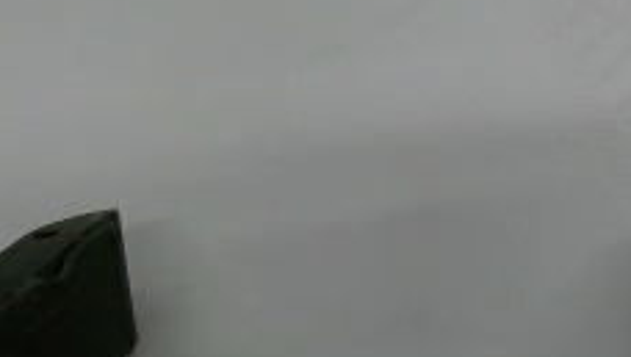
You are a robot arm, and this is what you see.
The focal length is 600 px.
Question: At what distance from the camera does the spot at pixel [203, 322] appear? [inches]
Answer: Somewhere near 4.3 inches.

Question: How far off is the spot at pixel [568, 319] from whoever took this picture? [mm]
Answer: Somewhere near 103 millimetres.

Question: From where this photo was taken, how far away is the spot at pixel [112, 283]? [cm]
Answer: That's 8.6 centimetres.

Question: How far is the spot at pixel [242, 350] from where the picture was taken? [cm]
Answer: It's roughly 10.6 centimetres from the lens.

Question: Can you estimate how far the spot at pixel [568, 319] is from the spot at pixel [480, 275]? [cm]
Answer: Approximately 1.7 centimetres.

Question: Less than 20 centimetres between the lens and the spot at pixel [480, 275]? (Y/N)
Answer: Y

